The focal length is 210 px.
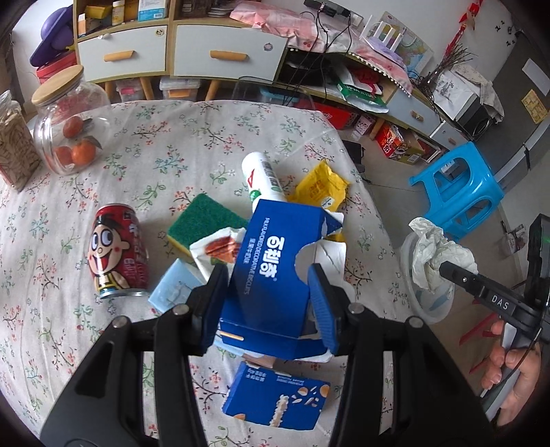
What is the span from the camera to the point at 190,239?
18.9 cm

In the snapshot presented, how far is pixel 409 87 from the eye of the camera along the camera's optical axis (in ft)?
2.218

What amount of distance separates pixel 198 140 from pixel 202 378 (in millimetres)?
301

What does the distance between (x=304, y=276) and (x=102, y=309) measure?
0.199m

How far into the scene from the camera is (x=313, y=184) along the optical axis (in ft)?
0.914

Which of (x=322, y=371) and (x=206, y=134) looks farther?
(x=206, y=134)

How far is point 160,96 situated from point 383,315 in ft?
3.230

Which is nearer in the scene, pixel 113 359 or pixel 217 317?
pixel 113 359

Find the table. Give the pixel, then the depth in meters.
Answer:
(193,138), 0.285 meters

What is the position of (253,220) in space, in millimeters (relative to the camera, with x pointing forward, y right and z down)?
(132, -9, 3)

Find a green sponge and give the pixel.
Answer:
(203, 217)

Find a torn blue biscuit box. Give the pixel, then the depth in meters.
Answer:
(275,275), 0.113 meters

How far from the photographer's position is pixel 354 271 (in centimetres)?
25.0

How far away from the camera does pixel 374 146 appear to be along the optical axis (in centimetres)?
103.8

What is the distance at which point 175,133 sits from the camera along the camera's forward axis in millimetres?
280

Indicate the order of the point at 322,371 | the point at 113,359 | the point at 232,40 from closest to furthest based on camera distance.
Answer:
1. the point at 113,359
2. the point at 322,371
3. the point at 232,40

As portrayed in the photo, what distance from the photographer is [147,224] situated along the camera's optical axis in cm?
21.1

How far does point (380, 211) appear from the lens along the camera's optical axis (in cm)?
79.3

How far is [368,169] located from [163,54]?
0.986m

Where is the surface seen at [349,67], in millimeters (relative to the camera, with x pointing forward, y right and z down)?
(756, 386, -695)
